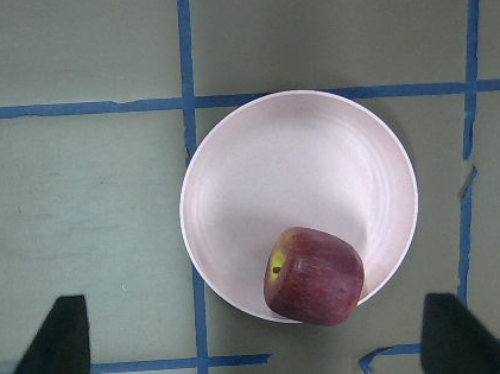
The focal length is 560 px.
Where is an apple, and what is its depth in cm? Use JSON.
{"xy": [314, 273], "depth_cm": 41.3}
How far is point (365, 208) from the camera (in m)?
0.48
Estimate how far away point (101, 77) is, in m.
0.46
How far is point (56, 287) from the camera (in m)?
0.49
